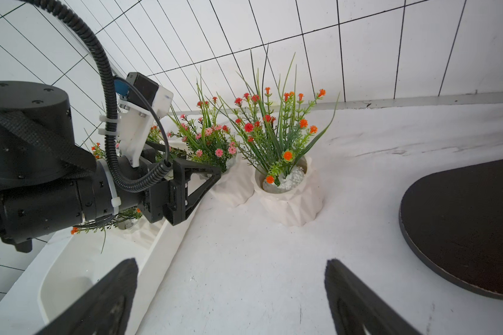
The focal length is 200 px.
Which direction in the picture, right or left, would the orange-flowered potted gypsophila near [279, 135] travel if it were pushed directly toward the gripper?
left
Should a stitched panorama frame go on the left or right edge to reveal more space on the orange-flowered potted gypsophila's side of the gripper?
right
